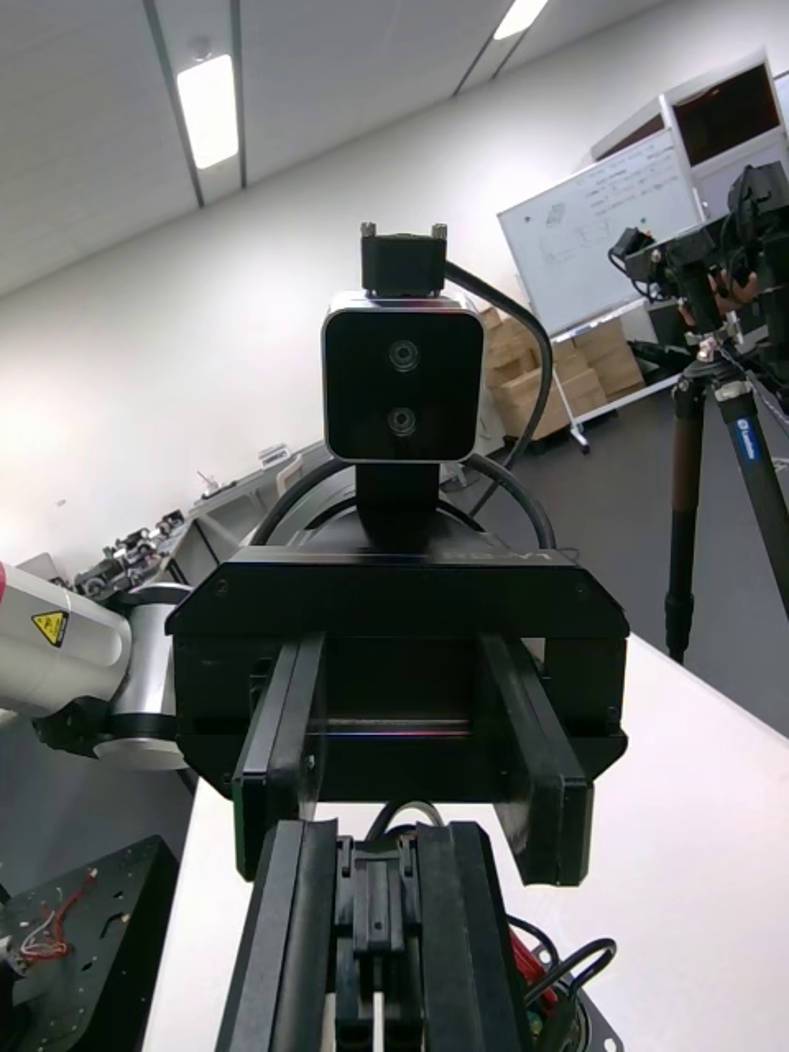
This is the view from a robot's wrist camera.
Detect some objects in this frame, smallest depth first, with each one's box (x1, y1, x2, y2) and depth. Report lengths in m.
1. black tripod: [666, 342, 789, 662], 0.879 m
2. black metal plate: [0, 837, 178, 1052], 1.522 m
3. fluorescent ceiling light: [178, 54, 238, 169], 3.487 m
4. whiteboard: [498, 130, 704, 335], 4.158 m
5. fluorescent ceiling light: [495, 0, 547, 39], 4.190 m
6. cardboard box: [493, 368, 607, 439], 4.642 m
7. cardboard box: [572, 319, 644, 401], 4.682 m

